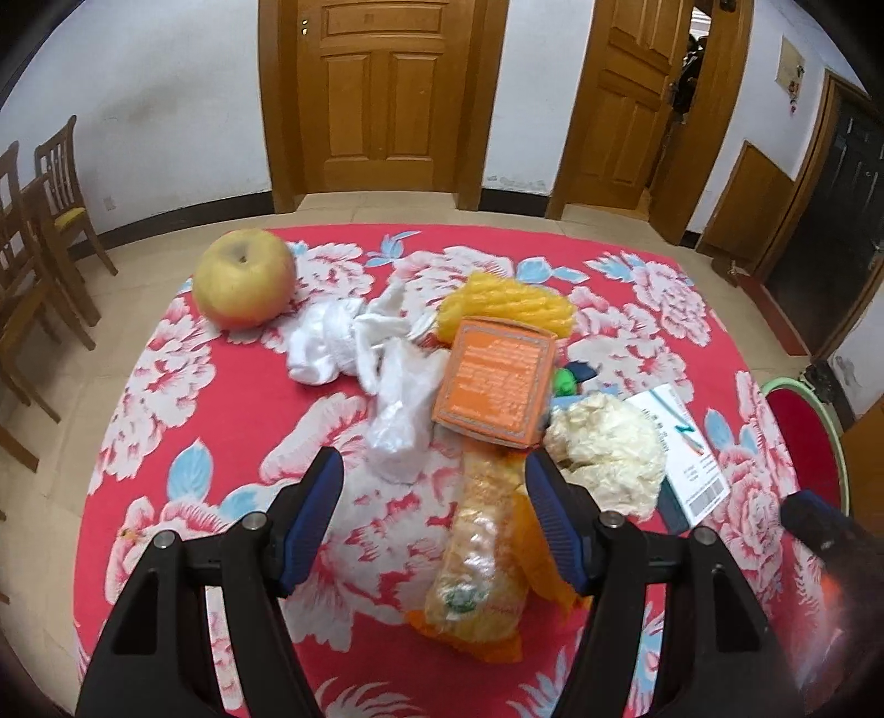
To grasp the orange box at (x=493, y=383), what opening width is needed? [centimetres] About 4.7 cm across.
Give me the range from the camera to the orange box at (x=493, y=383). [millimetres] Its depth is about 138 mm.
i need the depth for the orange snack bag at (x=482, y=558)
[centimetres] Somewhere near 11.8 cm.
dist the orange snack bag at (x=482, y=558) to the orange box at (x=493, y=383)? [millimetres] Estimated: 72 mm.
